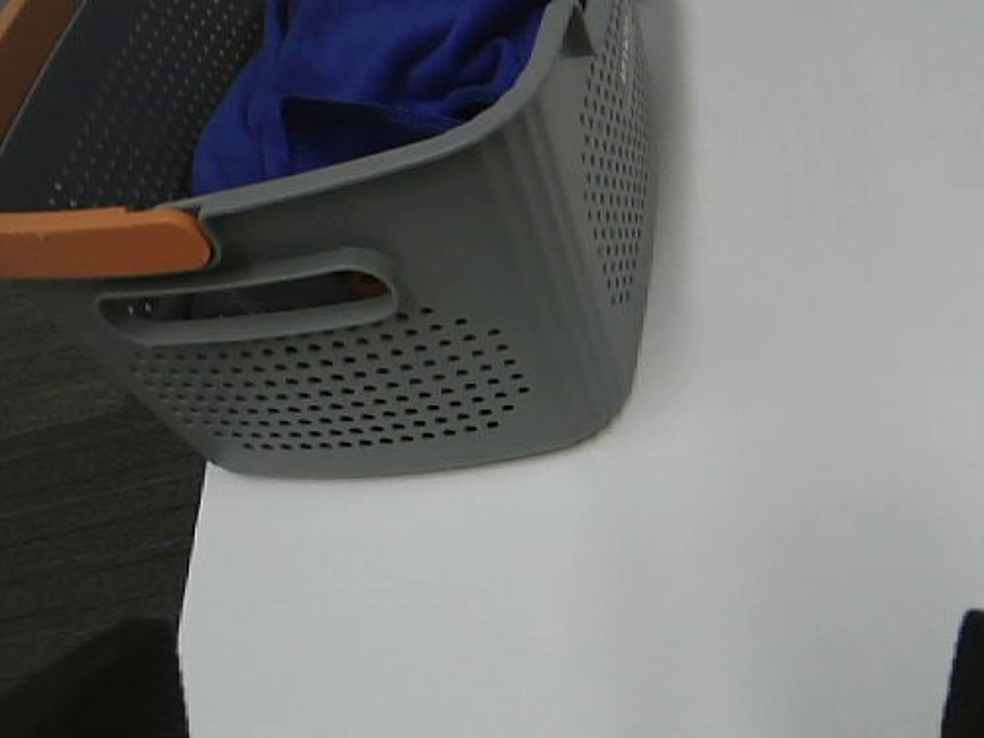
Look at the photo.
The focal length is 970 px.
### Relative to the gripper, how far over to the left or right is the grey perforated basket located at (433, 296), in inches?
1.8in to the left

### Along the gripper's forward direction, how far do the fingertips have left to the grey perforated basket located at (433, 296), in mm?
254mm

